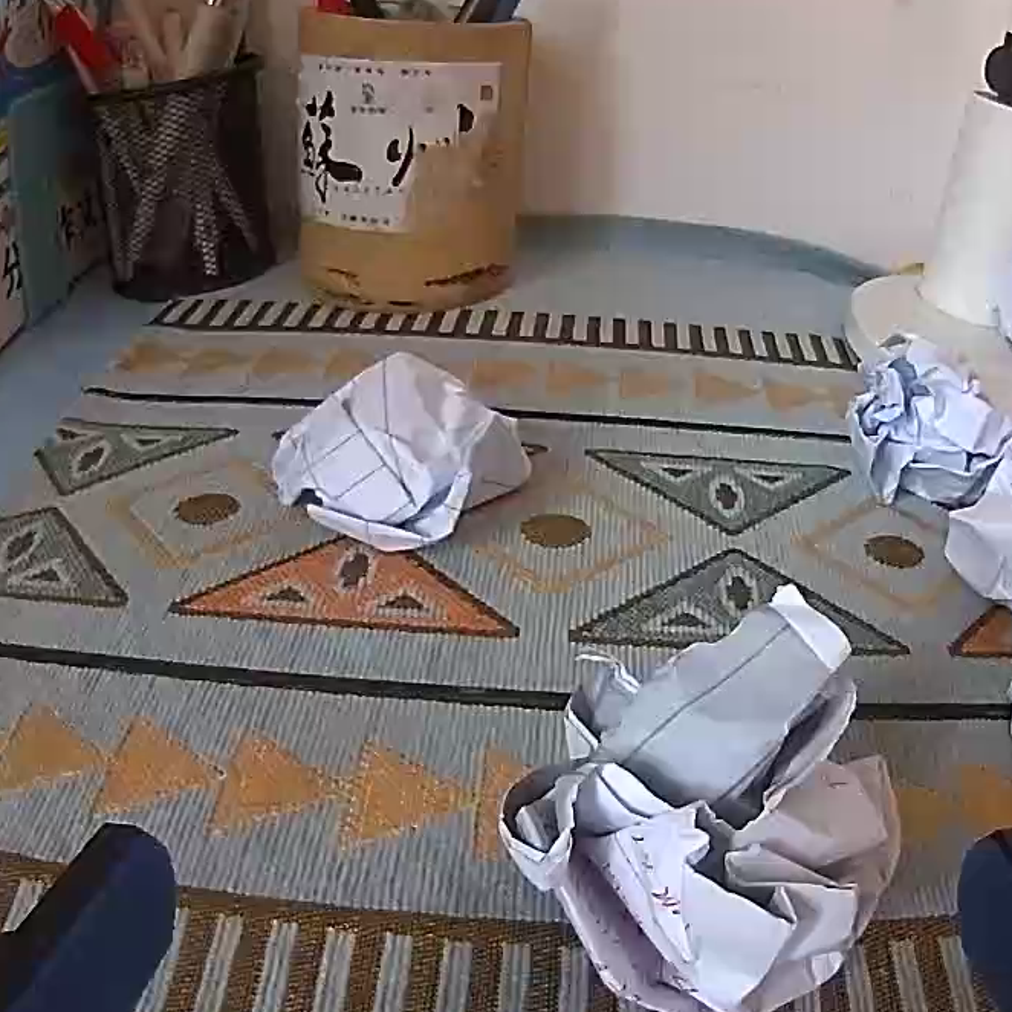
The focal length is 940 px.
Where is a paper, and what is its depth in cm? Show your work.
Position in the image: (396, 456)
Edge pixels: (312, 517), (479, 401)
Span in pixels = √((479 − 312)² + (517 − 401)²) = 203 px
Physical span ≈ 5.5 cm
Depth = focal length × physical span / span in pixels = 940 × 5.5 / 203 = 25.5 cm
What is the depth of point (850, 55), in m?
0.39
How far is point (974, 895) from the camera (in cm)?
10.0
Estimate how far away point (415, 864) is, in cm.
17.3
